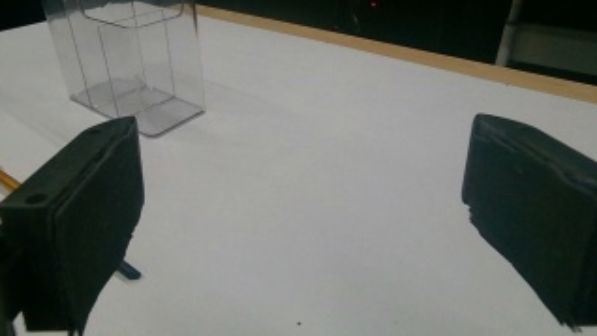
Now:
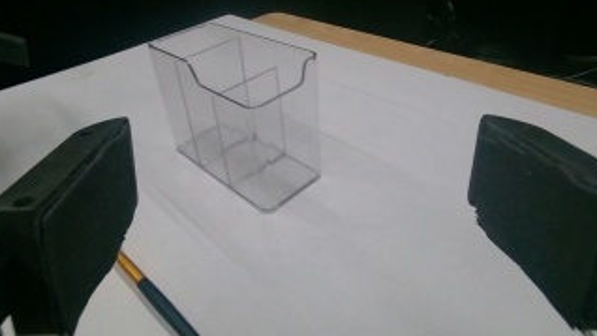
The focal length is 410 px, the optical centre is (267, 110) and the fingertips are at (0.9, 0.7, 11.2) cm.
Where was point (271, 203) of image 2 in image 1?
[155, 131]
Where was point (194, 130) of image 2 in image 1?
[87, 82]
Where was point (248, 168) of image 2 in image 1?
[137, 108]
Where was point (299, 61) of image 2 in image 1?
out of view
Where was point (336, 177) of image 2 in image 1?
[221, 113]
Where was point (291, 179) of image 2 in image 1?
[177, 113]
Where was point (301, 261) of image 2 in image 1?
[179, 170]
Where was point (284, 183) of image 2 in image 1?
[169, 116]
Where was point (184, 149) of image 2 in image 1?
[78, 97]
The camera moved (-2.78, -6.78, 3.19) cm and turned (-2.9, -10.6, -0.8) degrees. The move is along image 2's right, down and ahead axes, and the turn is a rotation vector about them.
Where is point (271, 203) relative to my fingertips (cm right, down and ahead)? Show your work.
Match in image 1: (155, 131)
Lens distortion: small
With the camera's turn undone = (155, 131) rotated by (2.9, 10.6, 0.8) degrees = (233, 109)
Disparity in y = 109 - 203 = -94 px
Pixels from centre = 109 - 110 = -1 px
Depth = (focal length · move down - pixels from centre · move ahead) / disparity = (410 · (-6.78) - (-1) · 3.19) / (-94) = (-2779.8 - (-3.19)) / (-94) = -2776.61 / (-94) = 29.5 cm
Right of the camera = (x - centre x) · depth / focal length = (271 - 267) · 29.5 / 410 = 0.3 cm
Down from the camera = (y - centre y) · depth / focal length = (203 - 110) · 29.5 / 410 = 6.7 cm
Offset = (right, down, depth) - fingertips = (0.3, 6.7, 29.5) - (0.9, 0.7, 11.2) = (-0.6, 6.0, 18.3) cm
Between the fingers? no
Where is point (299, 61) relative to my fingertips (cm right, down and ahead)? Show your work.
Match in image 1: out of view, so can't triangulate
Depth ≈ 28.2 cm
Right of the camera = (x - centre x) · depth / focal length = (299 - 267) · 28.2 / 410 = 2.2 cm
Down from the camera = (y - centre y) · depth / focal length = (61 - 110) · 28.2 / 410 = -3.4 cm
Offset = (right, down, depth) - fingertips = (2.2, -3.4, 28.2) - (0.9, 0.7, 11.2) = (1.3, -4.1, 17.0) cm
Between the fingers? no
